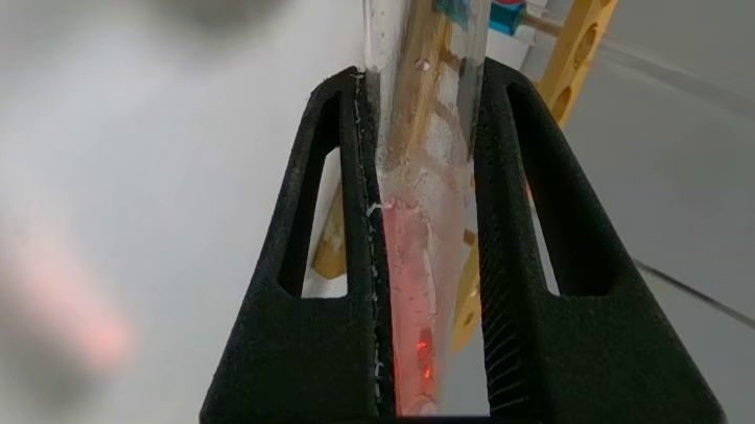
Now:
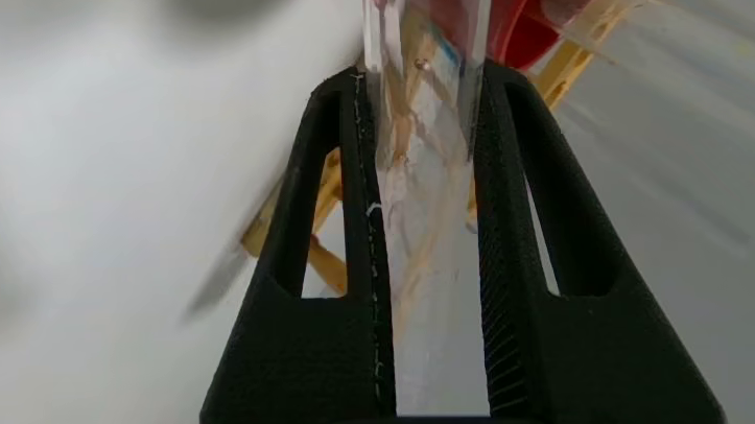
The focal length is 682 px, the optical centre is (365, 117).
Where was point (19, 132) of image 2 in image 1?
[40, 153]
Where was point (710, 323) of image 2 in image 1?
out of view
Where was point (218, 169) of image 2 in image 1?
[261, 183]
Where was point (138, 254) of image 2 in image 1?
[198, 280]
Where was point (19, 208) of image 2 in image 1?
[59, 235]
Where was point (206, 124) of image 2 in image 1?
[235, 135]
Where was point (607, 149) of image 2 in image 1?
[673, 107]
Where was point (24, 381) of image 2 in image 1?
out of view
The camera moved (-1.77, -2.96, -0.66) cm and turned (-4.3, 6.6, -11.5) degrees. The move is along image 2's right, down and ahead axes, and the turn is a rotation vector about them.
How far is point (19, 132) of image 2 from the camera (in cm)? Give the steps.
Same point in image 1: (40, 153)
Lens distortion: small
Without the rotation = (40, 153) rotated by (4.3, -6.6, 11.5) degrees = (-58, 25)
Shift in y = 25 − 132 = -107 px
Pixels from centre = 25 − 117 = -92 px
Depth = (focal length × move down − pixels from centre × move ahead) ÷ shift = (682 × (-2.96) − (-92) × (-0.66)) ÷ (-107) = (-2018.72 − 60.72) ÷ (-107) = -2079.44 ÷ (-107) = 19.4 cm
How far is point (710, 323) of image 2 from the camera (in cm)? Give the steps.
Same point in image 1: out of view, so can't triangulate
Estimated depth ≈ 46.8 cm
